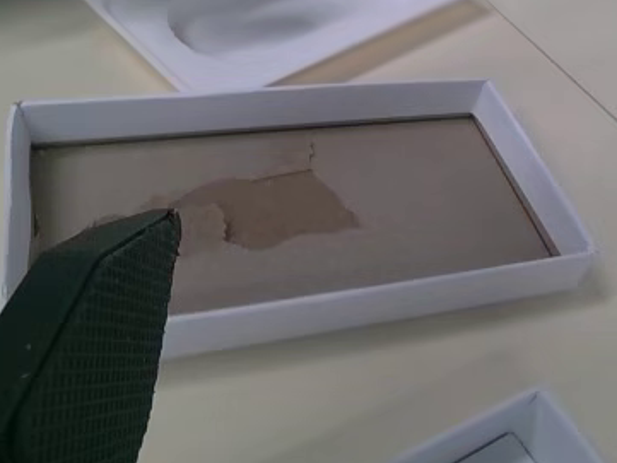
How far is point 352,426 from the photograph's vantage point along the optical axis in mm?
180

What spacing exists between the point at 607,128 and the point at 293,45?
0.445ft

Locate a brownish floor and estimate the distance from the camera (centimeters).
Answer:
[289, 204], 22.7 centimeters

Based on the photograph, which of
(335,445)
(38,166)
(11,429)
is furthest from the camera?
(38,166)

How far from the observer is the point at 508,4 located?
1.056 feet

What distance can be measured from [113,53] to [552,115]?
0.180m

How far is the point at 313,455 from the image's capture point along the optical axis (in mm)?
175

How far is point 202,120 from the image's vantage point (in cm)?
24.3

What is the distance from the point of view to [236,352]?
0.626ft

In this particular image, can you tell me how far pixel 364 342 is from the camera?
0.197m

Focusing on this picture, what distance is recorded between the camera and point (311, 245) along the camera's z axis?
0.216 meters

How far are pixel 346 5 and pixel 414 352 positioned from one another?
0.585 feet

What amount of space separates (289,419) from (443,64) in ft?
0.567

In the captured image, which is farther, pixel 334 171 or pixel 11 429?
pixel 334 171

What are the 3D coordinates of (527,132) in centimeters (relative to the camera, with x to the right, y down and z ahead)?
(8.7, -4.0, 26.3)

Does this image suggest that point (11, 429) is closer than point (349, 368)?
Yes

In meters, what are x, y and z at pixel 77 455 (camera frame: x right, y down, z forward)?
(-0.022, 0.022, 0.069)

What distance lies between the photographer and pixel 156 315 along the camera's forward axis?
9.2 cm
